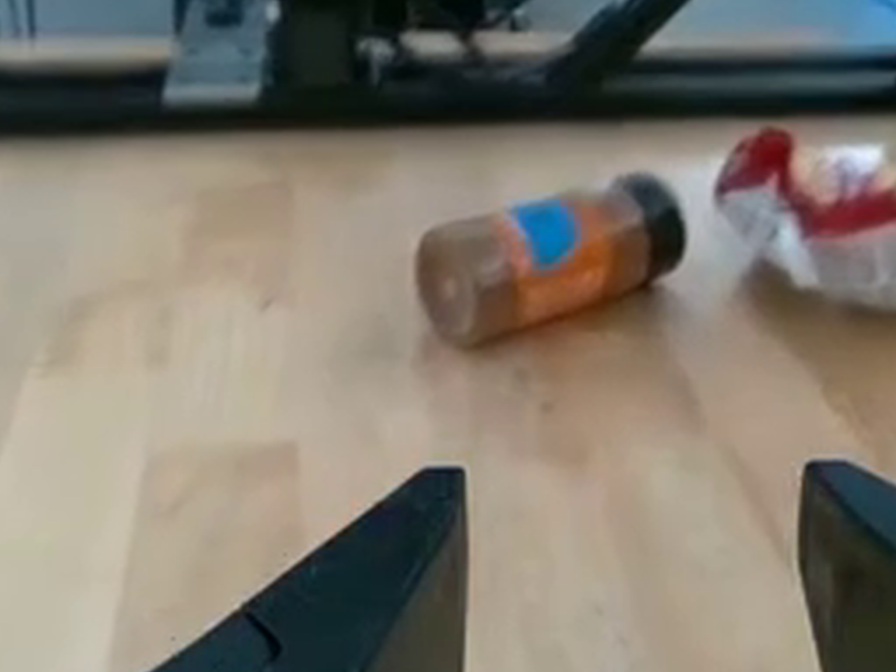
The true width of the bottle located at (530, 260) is 4.5 cm.
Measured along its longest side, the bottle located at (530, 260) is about 11.0 cm.
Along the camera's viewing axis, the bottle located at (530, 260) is 41.3 cm out.
